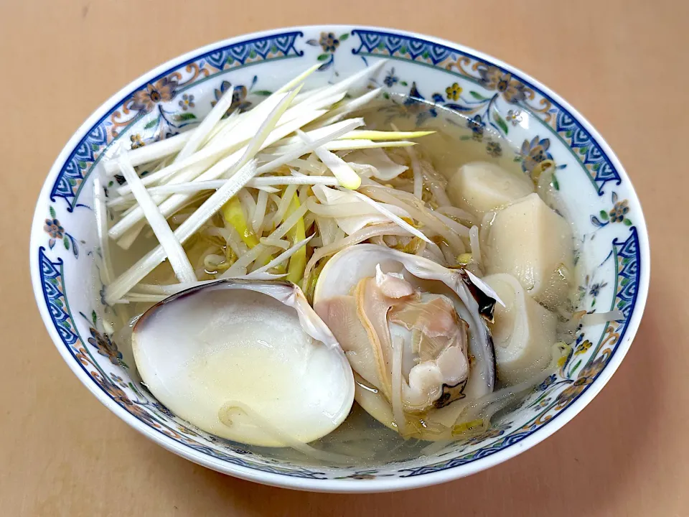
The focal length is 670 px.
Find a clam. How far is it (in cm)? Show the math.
Position in the image: (246, 362)
Edges: (134, 327), (352, 398)
Span in pixels = √((352 − 134)² + (398 − 327)²) = 229 px
Physical span ≈ 7.2 cm
Distance from the camera = focal length × physical span ÷ span in pixels = 670 × 7.2 ÷ 229 = 21.1 cm
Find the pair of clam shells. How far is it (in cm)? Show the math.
Position in the image: (321, 347)
Edges: (138, 368), (488, 333)
Span in pixels = √((488 − 138)² + (368 − 333)²) = 352 px
Physical span ≈ 11.2 cm
Distance from the camera = focal length × physical span ÷ span in pixels = 670 × 11.2 ÷ 352 = 21.3 cm
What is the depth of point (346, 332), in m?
0.214
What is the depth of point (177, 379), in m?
0.207
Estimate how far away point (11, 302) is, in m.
0.254
